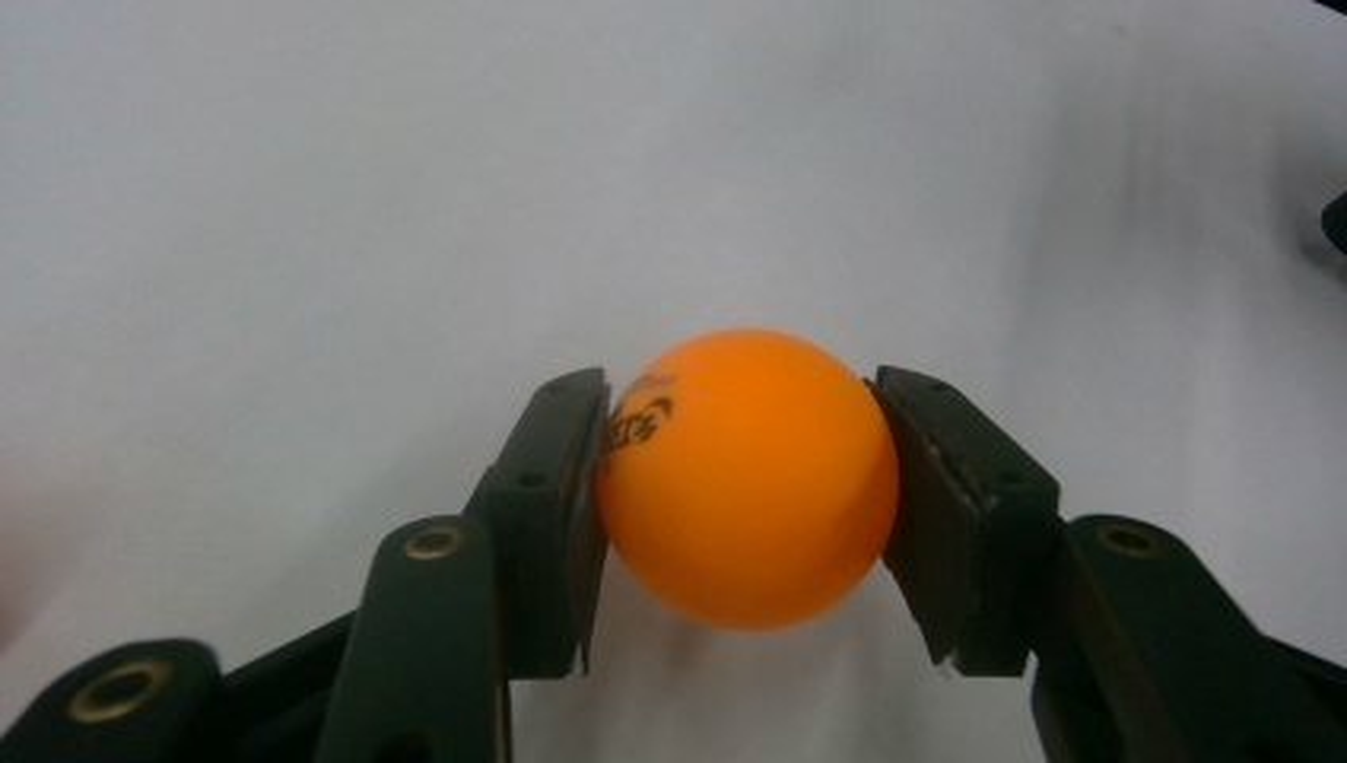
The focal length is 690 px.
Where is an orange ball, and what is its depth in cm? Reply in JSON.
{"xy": [751, 459], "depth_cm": 6.9}
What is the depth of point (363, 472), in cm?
12.1
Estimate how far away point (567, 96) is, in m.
0.18
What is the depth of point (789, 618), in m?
0.08
